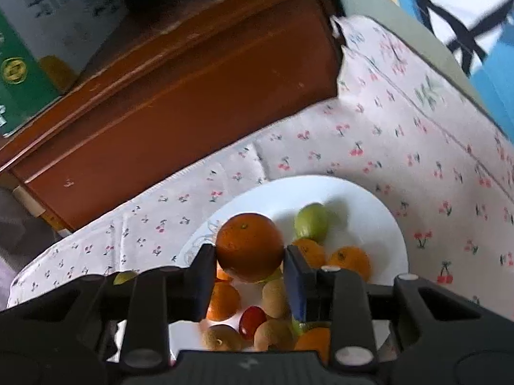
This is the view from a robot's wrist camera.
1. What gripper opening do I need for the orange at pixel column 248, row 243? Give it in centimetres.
The orange at pixel column 248, row 243: about 2.5 cm.
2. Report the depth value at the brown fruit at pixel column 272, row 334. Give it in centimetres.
Somewhere near 22.3 cm.
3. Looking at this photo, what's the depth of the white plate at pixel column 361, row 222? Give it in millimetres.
Around 273 mm.
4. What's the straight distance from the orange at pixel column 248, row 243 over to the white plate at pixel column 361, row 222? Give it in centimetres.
About 17.0 cm.
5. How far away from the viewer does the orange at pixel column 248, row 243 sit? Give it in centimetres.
It's about 12.9 cm away.
